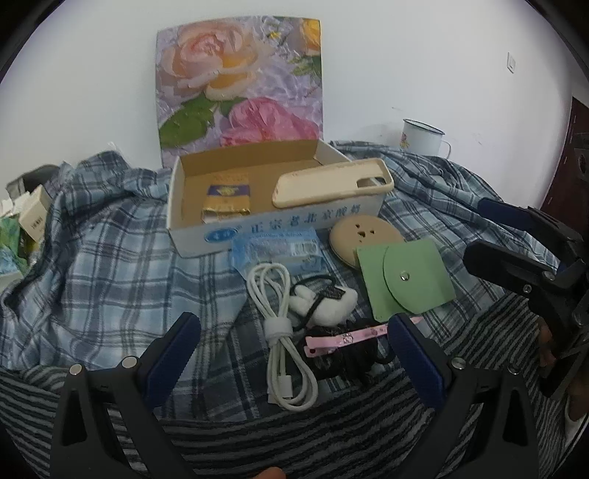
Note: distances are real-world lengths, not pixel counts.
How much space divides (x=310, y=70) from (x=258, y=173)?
21.8 cm

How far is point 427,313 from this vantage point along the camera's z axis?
17.1cm

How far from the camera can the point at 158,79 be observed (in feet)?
0.815

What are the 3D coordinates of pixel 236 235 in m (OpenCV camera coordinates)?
(-0.054, -0.012, 0.206)

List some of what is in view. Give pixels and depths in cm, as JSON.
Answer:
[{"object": "open cardboard box", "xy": [206, 236], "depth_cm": 19.5}, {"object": "cream phone case", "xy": [331, 186], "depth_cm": 26.5}, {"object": "white enamel mug", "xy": [422, 136], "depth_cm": 38.9}, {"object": "green pouch", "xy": [405, 280], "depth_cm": 18.0}, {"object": "tan disc", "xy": [362, 234], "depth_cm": 22.9}, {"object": "blue tissue pack", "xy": [275, 252], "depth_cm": 18.8}]

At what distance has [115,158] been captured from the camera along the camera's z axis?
0.924ft

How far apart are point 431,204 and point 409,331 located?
28.9cm

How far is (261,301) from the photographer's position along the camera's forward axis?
0.519 ft

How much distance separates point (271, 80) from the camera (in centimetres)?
30.6

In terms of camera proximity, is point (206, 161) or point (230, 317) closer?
point (230, 317)

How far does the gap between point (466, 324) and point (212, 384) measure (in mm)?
211

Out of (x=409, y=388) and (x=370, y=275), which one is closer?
(x=409, y=388)

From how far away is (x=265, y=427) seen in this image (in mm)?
95

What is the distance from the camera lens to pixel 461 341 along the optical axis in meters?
0.132

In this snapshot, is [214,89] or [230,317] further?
[214,89]

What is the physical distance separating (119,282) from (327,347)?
21.1 cm

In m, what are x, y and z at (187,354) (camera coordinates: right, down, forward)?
(-0.048, 0.048, 0.086)

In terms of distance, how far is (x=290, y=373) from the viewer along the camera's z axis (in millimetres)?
134
